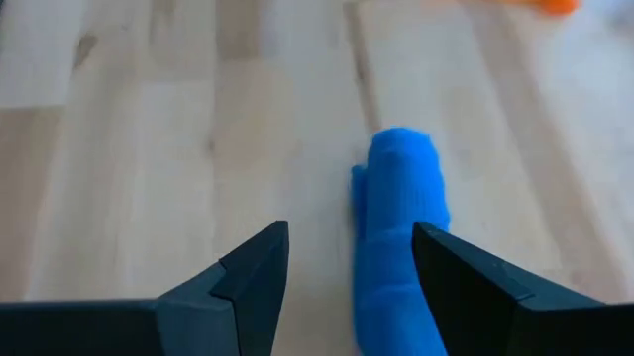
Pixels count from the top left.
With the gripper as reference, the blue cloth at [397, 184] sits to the right.
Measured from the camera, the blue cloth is 14.5 centimetres away.
